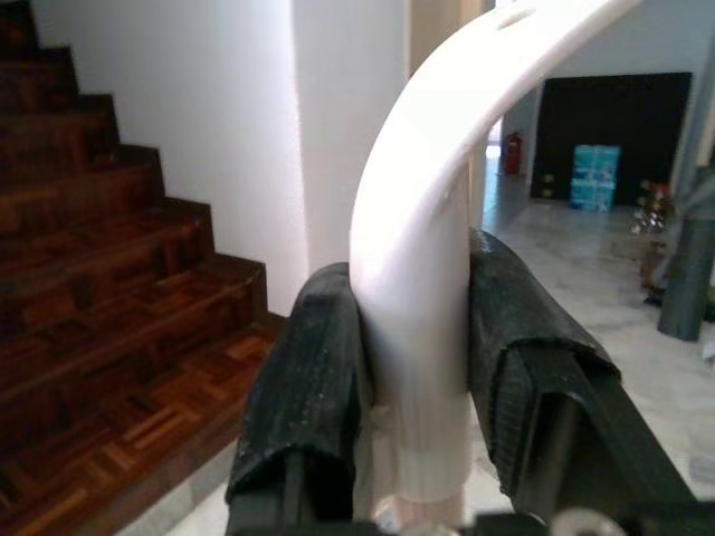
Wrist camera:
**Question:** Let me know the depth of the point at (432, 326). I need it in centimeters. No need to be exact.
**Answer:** 7cm

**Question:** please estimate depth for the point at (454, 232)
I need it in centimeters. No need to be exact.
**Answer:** 7cm

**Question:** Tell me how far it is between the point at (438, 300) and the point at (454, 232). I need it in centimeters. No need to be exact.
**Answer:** 1cm

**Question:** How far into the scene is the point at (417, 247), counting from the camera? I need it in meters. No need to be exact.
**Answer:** 0.07m

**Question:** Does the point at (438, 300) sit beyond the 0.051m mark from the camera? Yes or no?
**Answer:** Yes

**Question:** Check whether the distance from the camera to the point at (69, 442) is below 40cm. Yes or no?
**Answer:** No

